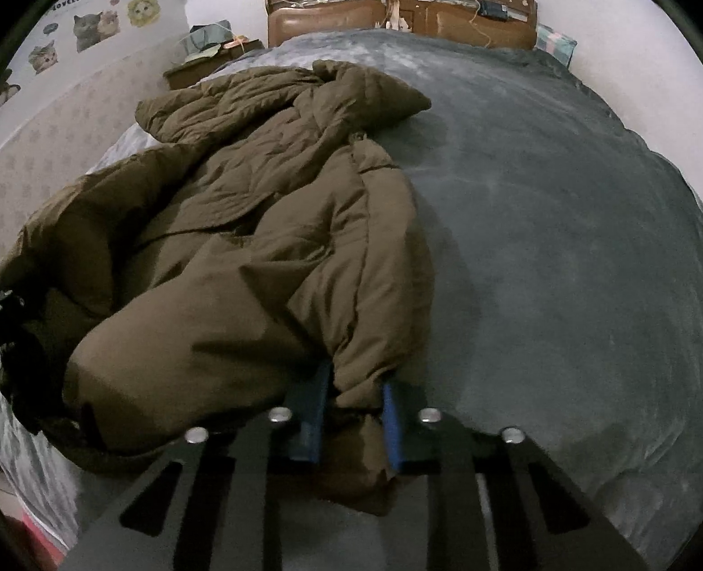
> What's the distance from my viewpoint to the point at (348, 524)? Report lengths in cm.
The depth is 10.5 cm.
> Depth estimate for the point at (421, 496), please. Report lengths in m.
The camera is 0.115 m from the point at (421, 496).
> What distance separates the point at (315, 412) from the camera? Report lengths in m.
The camera is 0.077 m from the point at (315, 412).
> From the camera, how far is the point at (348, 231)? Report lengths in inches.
5.7 in, roughly.
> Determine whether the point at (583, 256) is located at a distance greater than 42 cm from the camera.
No
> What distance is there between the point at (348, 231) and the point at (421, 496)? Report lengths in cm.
Roughly 15.2 cm in a straight line.
